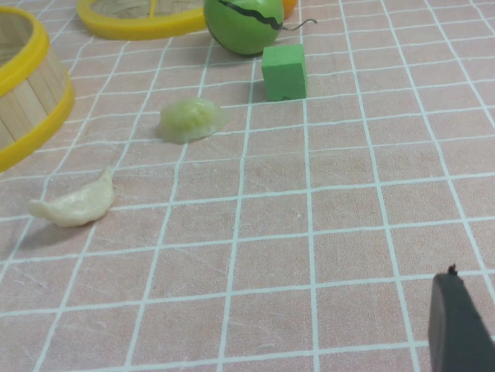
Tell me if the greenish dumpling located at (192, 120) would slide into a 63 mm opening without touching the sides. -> yes
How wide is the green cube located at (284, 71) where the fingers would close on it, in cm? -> about 3.5 cm
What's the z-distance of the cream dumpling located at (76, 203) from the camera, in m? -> about 0.307 m
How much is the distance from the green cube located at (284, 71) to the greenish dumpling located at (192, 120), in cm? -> about 8.6 cm
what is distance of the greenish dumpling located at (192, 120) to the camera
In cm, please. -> about 37.2 cm
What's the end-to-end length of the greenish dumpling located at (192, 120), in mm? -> about 57 mm
